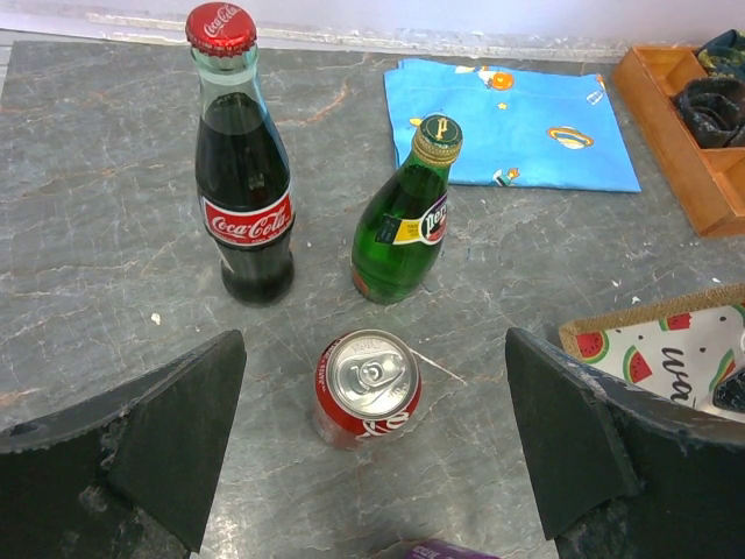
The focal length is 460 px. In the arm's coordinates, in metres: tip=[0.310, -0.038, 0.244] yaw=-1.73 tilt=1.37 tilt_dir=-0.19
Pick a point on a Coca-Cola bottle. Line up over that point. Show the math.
Coca-Cola bottle: at (241, 198)
Where the gripper would land: (341, 413)
Offset right in the image ~ -0.063 m
Offset up in the image ~ 0.105 m
Image right, in the arm's axes = (cos(yaw), sin(yaw)) = (cos(-1.73), sin(-1.73)) = (-0.159, -0.987)
Image up, in the arm's axes = (-sin(yaw), cos(yaw)) = (0.987, -0.159)
Move = offset right * image right + offset up * image up = -0.063 * (-0.159, -0.987) + 0.105 * (0.987, -0.159) = (0.114, 0.045) m
New position = tip + move = (0.310, -0.038) + (0.114, 0.045) = (0.424, 0.007) m
Length of the move = sqrt(0.114**2 + 0.045**2) = 0.123 m
Lined up before the move (within 0.02 m)? 0.123 >= 0.02, so no
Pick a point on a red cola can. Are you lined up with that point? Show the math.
Red cola can: at (367, 387)
Where the gripper would land: (341, 413)
Offset right in the image ~ 0.014 m
Offset up in the image ~ 0.014 m
Image right, in the arm's axes = (cos(yaw), sin(yaw)) = (cos(-1.73), sin(-1.73)) = (-0.159, -0.987)
Image up, in the arm's axes = (-sin(yaw), cos(yaw)) = (0.987, -0.159)
Move = offset right * image right + offset up * image up = 0.014 * (-0.159, -0.987) + 0.014 * (0.987, -0.159) = (0.012, -0.016) m
New position = tip + move = (0.310, -0.038) + (0.012, -0.016) = (0.322, -0.054) m
Length of the move = sqrt(0.012**2 + (-0.016)**2) = 0.02000 m
Lined up (within 0.02 m)? 0.02000 >= 0.02, so no
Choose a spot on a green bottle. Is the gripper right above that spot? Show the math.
Green bottle: at (406, 216)
Where the gripper would land: (341, 413)
Offset right in the image ~ 0.039 m
Offset up in the image ~ 0.126 m
Image right, in the arm's axes = (cos(yaw), sin(yaw)) = (cos(-1.73), sin(-1.73)) = (-0.159, -0.987)
Image up, in the arm's axes = (-sin(yaw), cos(yaw)) = (0.987, -0.159)
Move = offset right * image right + offset up * image up = 0.039 * (-0.159, -0.987) + 0.126 * (0.987, -0.159) = (0.118, -0.059) m
New position = tip + move = (0.310, -0.038) + (0.118, -0.059) = (0.428, -0.097) m
Length of the move = sqrt(0.118**2 + (-0.059)**2) = 0.132 m
Lined up (within 0.02 m)? 0.132 >= 0.02, so no
